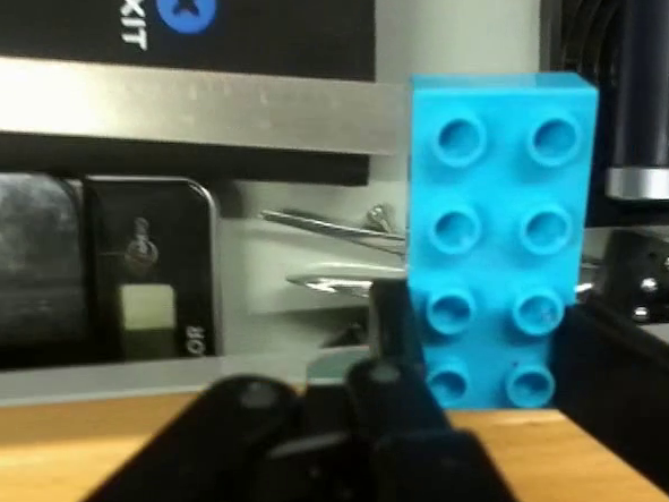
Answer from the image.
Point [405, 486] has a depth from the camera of 0.092 m.
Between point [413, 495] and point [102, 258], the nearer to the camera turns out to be point [413, 495].
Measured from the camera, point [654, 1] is 0.284 m away.
